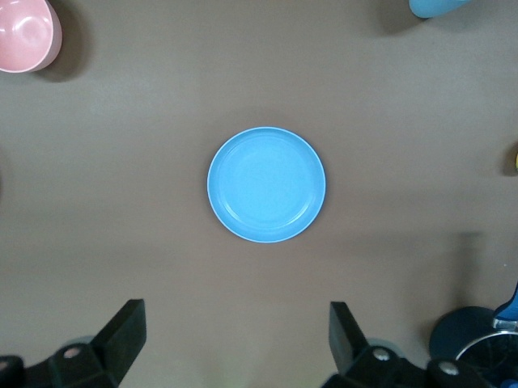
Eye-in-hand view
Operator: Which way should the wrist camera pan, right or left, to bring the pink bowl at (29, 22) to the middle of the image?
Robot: Left.
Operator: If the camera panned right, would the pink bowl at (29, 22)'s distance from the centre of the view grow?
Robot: Yes.
